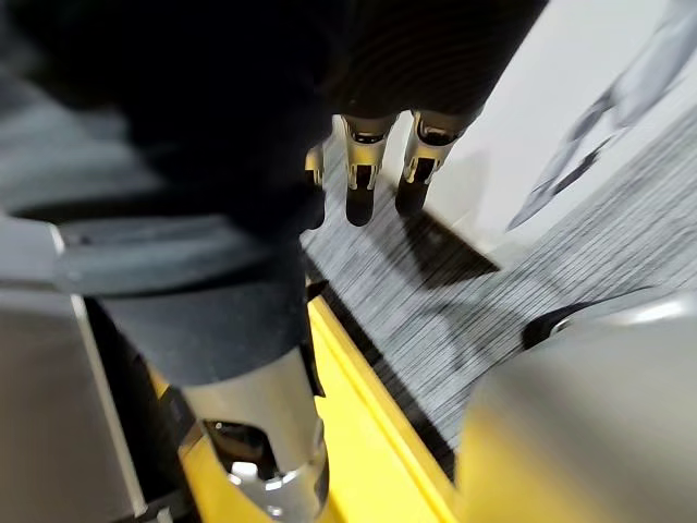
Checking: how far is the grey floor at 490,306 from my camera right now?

539 millimeters

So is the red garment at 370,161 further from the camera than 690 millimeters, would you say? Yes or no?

I can't answer that: there isn't a red garment in the photo.

